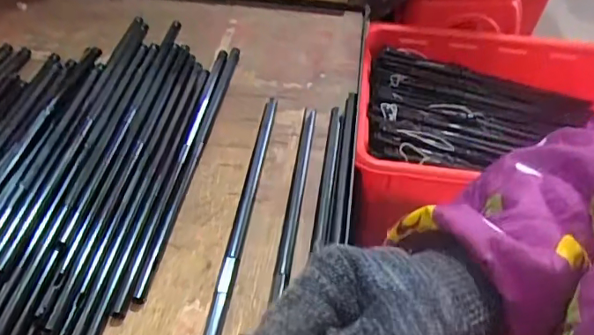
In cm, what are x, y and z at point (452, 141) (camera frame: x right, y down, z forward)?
(30.0, -5.0, 99.2)

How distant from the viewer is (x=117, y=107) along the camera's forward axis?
46.3 centimetres

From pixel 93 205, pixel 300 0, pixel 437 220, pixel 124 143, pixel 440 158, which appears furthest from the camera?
pixel 440 158

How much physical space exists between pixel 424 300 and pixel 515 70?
3.601 feet

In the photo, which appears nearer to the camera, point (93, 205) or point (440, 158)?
point (93, 205)

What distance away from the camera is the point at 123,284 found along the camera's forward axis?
34.8cm

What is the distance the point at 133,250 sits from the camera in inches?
14.55

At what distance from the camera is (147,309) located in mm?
342

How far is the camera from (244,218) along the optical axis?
0.408 meters

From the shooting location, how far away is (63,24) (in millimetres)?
627

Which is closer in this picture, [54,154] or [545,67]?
[54,154]

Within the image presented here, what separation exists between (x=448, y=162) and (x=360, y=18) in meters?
0.393

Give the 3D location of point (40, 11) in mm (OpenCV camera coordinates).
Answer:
(-317, -193, 634)

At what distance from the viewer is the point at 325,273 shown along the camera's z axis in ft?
0.741

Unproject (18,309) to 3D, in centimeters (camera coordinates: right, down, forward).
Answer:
(-17.3, 8.9, 32.0)

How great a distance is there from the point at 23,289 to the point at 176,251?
0.331ft

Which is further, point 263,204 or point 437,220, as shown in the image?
point 263,204

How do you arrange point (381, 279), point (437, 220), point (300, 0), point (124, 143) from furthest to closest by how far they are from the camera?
point (300, 0)
point (124, 143)
point (437, 220)
point (381, 279)

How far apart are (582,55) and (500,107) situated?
0.212m

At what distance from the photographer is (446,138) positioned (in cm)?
99.5

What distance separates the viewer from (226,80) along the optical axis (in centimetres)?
54.5

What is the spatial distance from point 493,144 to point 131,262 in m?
0.846

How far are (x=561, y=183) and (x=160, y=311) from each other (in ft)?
0.855
